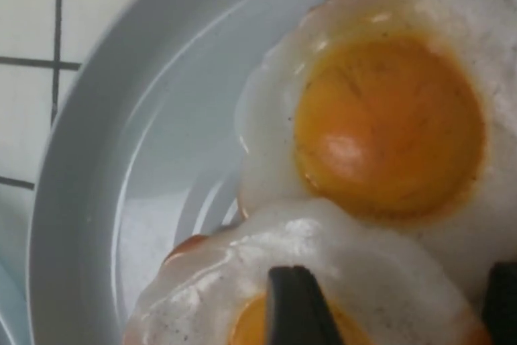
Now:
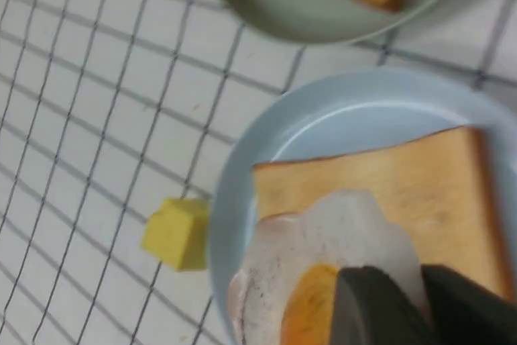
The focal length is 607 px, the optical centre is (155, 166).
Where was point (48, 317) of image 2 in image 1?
out of view
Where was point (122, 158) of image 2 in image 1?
out of view
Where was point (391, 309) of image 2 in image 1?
on the gripper
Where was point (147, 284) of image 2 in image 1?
out of view
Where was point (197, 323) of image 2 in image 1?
out of view
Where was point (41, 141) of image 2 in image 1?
out of view
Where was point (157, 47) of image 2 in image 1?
out of view
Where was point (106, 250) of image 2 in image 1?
out of view
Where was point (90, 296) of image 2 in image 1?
out of view
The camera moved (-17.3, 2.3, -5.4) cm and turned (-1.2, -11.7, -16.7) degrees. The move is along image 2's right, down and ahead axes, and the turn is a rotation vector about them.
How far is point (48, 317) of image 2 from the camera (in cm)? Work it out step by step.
Match in image 1: out of view, so can't triangulate
Depth: about 49.7 cm
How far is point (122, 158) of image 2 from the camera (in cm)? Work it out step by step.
Match in image 1: out of view, so can't triangulate
Depth: about 45.3 cm
